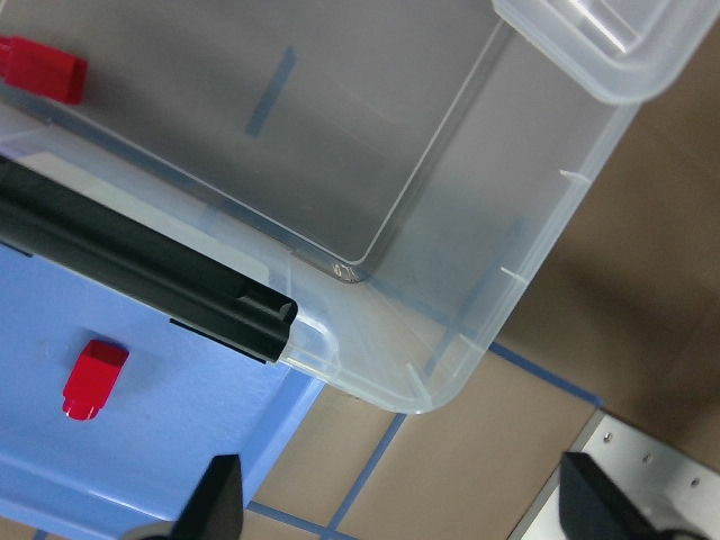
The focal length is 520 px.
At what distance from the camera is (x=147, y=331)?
42.4 cm

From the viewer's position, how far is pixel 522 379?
508mm

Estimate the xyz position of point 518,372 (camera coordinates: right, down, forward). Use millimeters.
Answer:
(149, 100, 505)

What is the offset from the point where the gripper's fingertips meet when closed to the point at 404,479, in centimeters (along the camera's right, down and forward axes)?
(2.7, 14.8, 34.9)

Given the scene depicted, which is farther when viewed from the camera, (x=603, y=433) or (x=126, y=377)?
(x=603, y=433)

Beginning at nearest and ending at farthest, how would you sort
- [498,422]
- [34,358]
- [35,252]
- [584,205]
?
[35,252], [34,358], [584,205], [498,422]

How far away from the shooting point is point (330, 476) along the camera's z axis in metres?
0.491

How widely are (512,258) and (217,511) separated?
0.222 m

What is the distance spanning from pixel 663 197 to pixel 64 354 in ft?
1.787

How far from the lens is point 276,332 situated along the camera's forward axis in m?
0.262

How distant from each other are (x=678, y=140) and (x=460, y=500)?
406mm

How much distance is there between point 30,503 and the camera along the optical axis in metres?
0.418

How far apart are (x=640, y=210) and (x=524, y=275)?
0.274 metres

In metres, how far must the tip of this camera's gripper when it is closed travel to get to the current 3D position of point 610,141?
0.216

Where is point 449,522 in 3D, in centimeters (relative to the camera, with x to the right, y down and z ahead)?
(8.7, 26.0, 53.3)

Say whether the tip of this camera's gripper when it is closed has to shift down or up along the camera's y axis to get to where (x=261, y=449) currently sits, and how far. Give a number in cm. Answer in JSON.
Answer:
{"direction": "down", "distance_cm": 9.7}

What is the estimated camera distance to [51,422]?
42.6cm

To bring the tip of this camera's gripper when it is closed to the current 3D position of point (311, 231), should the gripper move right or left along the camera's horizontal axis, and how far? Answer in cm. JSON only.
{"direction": "left", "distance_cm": 5.6}

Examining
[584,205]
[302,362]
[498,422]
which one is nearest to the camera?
[302,362]

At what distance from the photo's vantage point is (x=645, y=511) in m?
0.540

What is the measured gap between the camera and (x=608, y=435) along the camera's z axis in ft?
1.781

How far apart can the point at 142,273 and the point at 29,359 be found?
24.3 centimetres

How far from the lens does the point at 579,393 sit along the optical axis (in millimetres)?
526

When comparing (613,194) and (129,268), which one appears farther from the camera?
(613,194)

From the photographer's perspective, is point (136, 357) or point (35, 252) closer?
point (35, 252)

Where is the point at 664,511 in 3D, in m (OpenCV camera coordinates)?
(0.315, 0.255, 0.545)

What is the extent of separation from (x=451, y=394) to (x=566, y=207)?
121 mm
